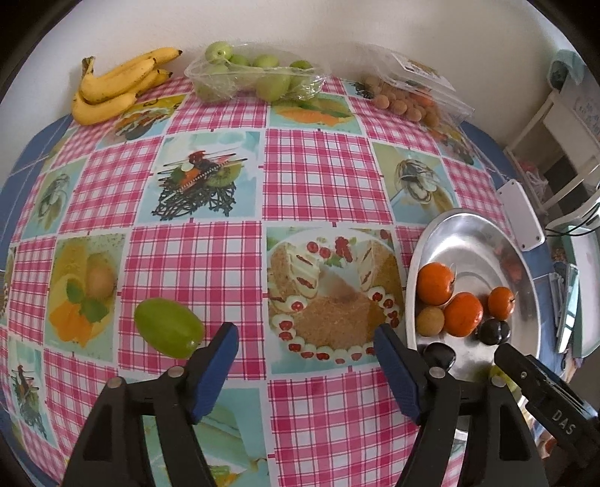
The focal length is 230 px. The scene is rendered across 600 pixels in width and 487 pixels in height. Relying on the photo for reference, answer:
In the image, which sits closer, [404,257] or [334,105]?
[404,257]

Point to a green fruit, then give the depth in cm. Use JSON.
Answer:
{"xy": [168, 333], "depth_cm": 11.8}

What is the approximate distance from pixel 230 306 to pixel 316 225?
0.096 meters

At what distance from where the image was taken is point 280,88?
0.225 m

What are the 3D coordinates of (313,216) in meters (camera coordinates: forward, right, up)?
(0.196, 0.008, 0.040)

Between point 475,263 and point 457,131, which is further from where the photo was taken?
point 457,131

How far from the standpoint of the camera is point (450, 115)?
0.262 m

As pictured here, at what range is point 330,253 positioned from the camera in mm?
186

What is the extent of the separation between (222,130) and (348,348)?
0.831ft

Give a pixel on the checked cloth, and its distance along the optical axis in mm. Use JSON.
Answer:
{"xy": [195, 262], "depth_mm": 166}

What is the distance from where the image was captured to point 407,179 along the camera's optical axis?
0.770 ft

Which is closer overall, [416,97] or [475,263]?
[475,263]

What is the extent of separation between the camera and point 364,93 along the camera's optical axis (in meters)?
0.305

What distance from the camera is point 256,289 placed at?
16.7 centimetres

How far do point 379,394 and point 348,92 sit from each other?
16.12 inches

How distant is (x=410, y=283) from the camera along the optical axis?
0.152m

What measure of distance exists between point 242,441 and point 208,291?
0.379 feet

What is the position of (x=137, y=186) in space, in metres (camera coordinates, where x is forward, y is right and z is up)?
(0.179, -0.169, 0.078)

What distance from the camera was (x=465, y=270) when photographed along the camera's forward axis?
0.675ft
